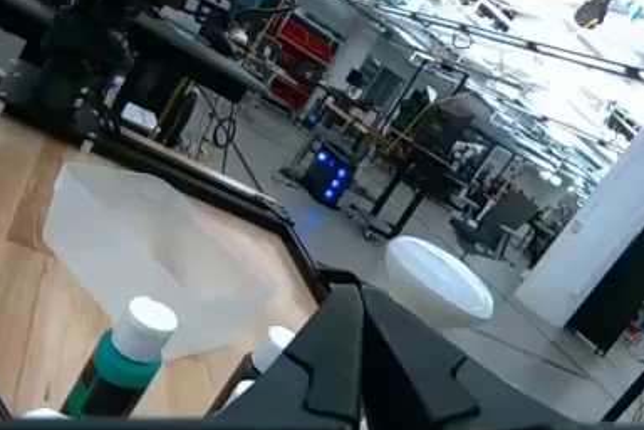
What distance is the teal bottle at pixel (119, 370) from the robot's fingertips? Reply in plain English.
Something like 7.7 in.

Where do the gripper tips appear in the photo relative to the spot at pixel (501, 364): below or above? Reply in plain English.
In the photo, the gripper tips are above the spot at pixel (501, 364).

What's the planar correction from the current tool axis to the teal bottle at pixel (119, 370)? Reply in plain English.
It's 4.1 in left and 4.3 in down in the gripper's frame.

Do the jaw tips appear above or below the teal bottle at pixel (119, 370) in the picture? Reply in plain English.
The jaw tips appear above the teal bottle at pixel (119, 370) in the picture.

